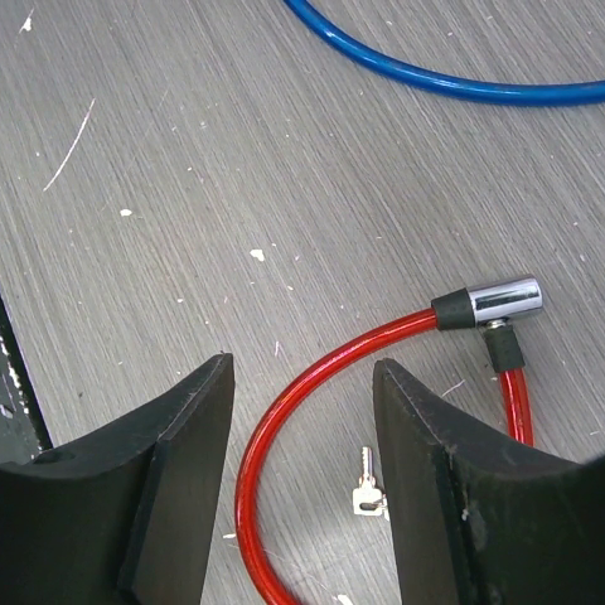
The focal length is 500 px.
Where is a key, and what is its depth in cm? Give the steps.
Location: (368, 498)
Endpoints: (369, 448), (369, 514)
Span in pixels = 514 - 448 = 66 px
Real span ≈ 4.0 cm
Distance = focal length * real span / span in pixels = 500 * 4.0 / 66 = 30.3 cm
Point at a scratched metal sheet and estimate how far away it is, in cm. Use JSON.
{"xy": [382, 195], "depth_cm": 32.6}
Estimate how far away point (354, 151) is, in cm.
33.3
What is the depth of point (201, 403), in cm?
10.5
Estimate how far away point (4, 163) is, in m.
0.384
